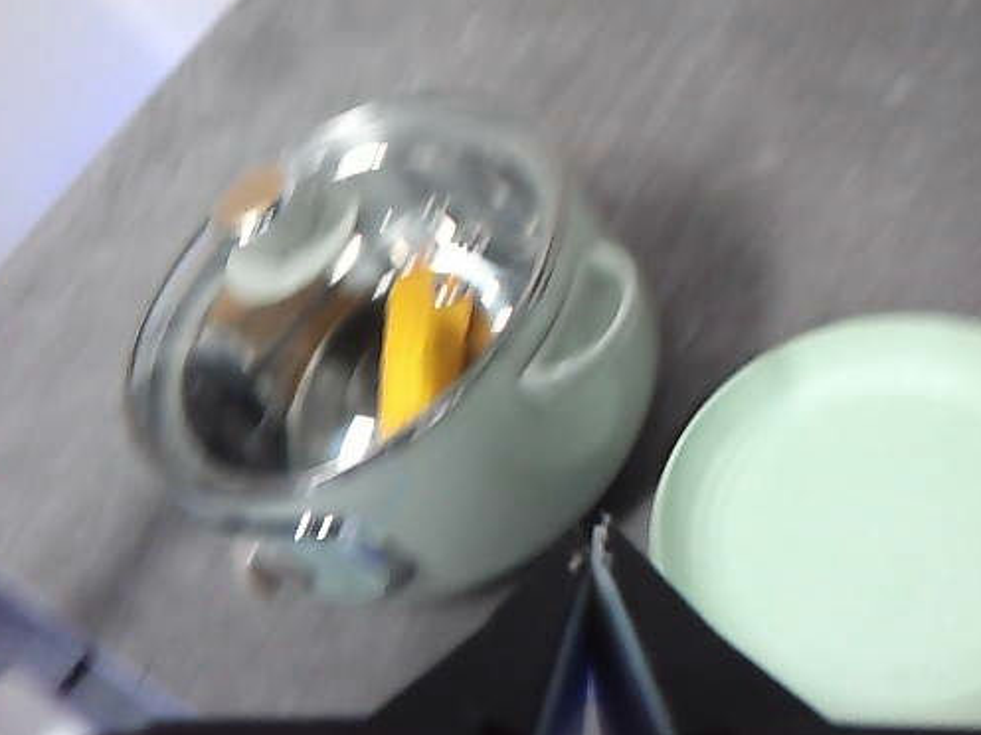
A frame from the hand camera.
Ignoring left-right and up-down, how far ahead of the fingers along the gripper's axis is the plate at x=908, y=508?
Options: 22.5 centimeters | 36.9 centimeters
22.5 centimeters

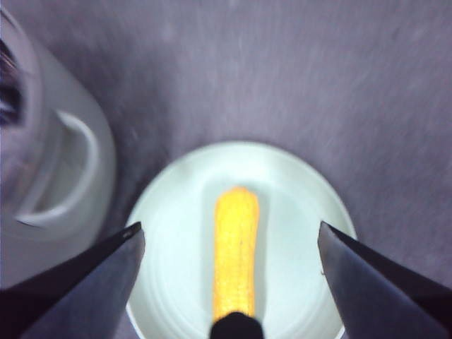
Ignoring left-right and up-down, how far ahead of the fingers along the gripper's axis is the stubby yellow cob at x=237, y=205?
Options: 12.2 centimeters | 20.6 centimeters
12.2 centimeters

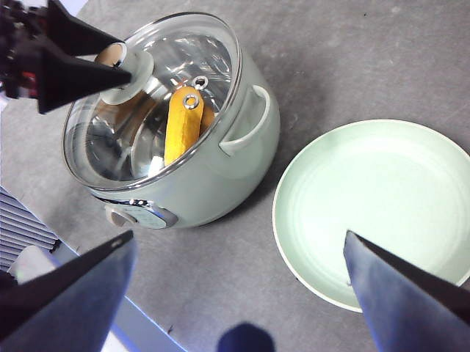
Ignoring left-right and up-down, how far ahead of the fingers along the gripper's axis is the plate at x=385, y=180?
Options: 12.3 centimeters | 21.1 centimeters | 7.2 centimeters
21.1 centimeters

